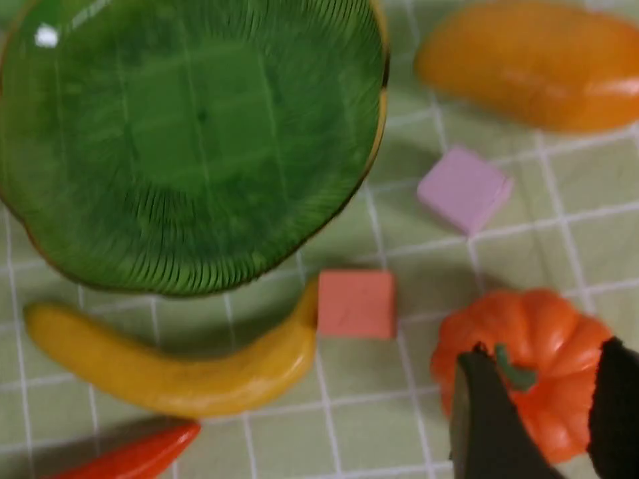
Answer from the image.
Prompt: Which has more distance from the camera: the spot at pixel (x=529, y=425) or the spot at pixel (x=182, y=322)? Tell me briefly.
Response: The spot at pixel (x=182, y=322).

Prompt: Is the separation between the spot at pixel (x=548, y=267) and the camera under 76cm?
Response: yes

Prompt: I want to know how far the spot at pixel (x=529, y=425) is from the spot at pixel (x=359, y=198). Tell me briefly.
Response: Looks like 16.1cm.

Prompt: the spot at pixel (x=245, y=432) further than 20cm from cam
Response: yes

Prompt: Say the depth of the spot at pixel (x=116, y=378). Tell me briefly.
Response: Estimated at 34.5cm.

Prompt: Estimate how far from the lens the spot at pixel (x=359, y=198) is. Tell me briefly.
Response: The camera is 36.5cm from the spot at pixel (x=359, y=198).

Prompt: From the camera, how far is the spot at pixel (x=474, y=119)? Tell me briefly.
Response: 35.7cm from the camera.

